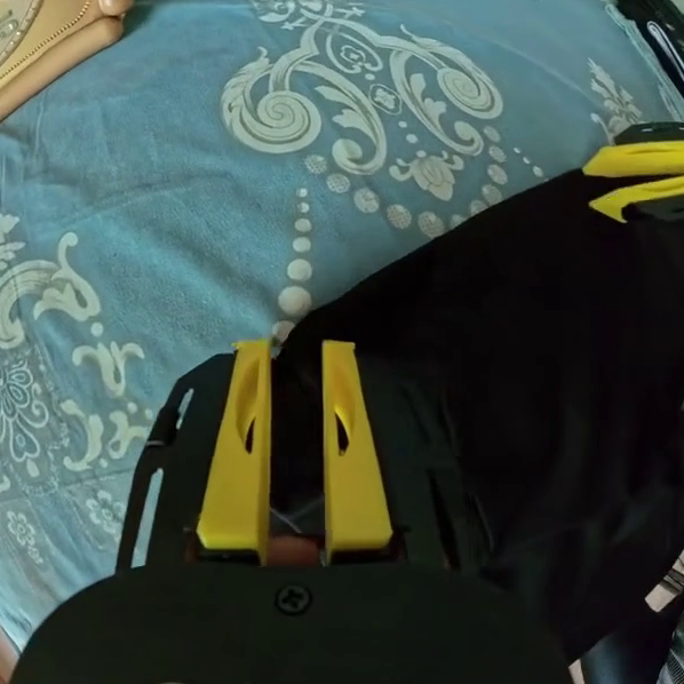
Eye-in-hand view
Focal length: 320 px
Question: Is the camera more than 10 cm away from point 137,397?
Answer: Yes

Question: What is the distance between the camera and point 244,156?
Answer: Approximately 20.8 cm

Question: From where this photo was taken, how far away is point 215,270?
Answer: Approximately 20.4 cm

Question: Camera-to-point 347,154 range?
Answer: Approximately 22.0 cm

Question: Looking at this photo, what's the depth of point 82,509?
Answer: Approximately 17.9 cm

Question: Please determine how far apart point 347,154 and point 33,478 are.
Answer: Approximately 37.0 cm

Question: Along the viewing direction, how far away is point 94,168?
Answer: Approximately 18.8 cm

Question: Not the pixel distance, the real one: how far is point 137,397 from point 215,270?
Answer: Approximately 10.5 cm

